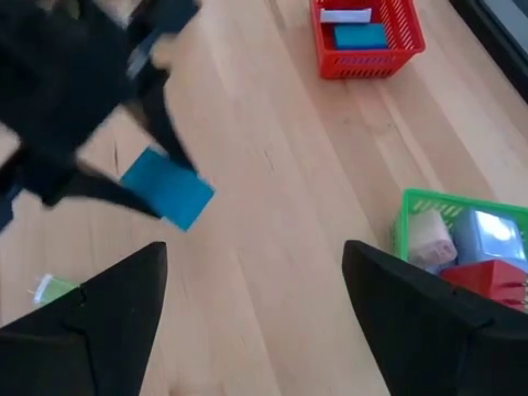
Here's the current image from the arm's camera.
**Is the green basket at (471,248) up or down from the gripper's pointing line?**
Shift down.

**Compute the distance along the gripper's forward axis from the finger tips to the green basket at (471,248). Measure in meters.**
About 0.173 m along the axis.

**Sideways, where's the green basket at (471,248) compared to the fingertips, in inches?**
Maybe 7.8 in to the right.

